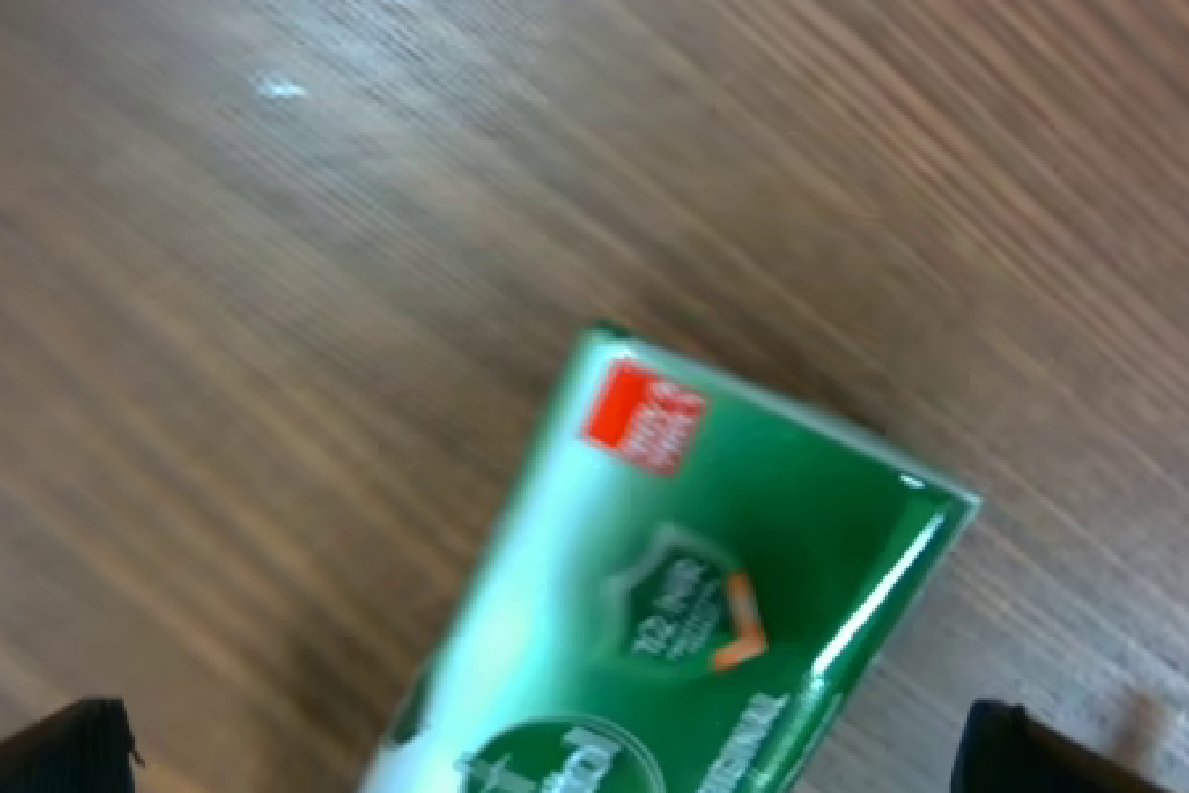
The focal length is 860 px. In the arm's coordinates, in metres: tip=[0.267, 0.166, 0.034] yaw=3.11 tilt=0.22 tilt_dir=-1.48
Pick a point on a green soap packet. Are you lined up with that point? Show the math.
Green soap packet: at (725, 532)
Where the gripper would land: (545, 640)
Offset right in the picture ≈ 0.023 m
Offset up in the picture ≈ 0.017 m
Picture right, in the arm's axes = (cos(yaw), sin(yaw)) = (cos(3.11), sin(3.11)) = (-1.000, 0.032)
Picture up, in the arm's axes = (-sin(yaw), cos(yaw)) = (-0.032, -1.000)
Move = offset right × picture right + offset up × picture up = 0.023 × (-1.000, 0.032) + 0.017 × (-0.032, -1.000) = (-0.024, -0.016) m
Target = tip + move = (0.267, 0.166) + (-0.024, -0.016) = (0.243, 0.150) m
Length of the move = √((-0.024)² + (-0.016)²) = 0.029 m
Lined up (within 0.02 m)? 0.029 ≥ 0.02, so no
